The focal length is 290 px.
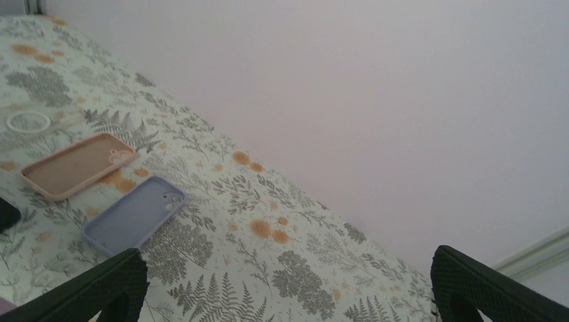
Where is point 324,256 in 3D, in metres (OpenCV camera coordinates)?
(0.074, 0.178, 0.553)

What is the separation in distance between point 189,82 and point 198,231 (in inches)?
13.80

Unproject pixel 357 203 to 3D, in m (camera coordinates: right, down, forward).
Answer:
(0.154, 0.085, 0.616)

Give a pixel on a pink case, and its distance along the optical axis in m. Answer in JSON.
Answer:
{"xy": [77, 164], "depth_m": 0.458}

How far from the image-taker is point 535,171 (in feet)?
1.475

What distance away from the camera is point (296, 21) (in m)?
0.491

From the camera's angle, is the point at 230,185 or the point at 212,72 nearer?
the point at 230,185

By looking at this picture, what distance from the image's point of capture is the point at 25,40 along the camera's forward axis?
0.608 meters

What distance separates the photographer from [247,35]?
0.540m

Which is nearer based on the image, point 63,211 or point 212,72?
point 63,211

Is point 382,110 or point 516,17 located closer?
point 516,17

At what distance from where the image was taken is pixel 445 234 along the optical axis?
566 millimetres

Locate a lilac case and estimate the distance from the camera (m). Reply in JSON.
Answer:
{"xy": [135, 211], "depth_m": 0.450}

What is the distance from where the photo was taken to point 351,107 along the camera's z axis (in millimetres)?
524

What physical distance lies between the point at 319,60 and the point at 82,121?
0.446 m

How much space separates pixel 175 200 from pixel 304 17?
38.2 cm

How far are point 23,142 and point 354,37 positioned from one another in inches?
21.72

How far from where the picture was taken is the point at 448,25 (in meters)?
0.408

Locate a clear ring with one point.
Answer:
[28, 121]

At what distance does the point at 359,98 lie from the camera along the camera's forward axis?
0.511 m
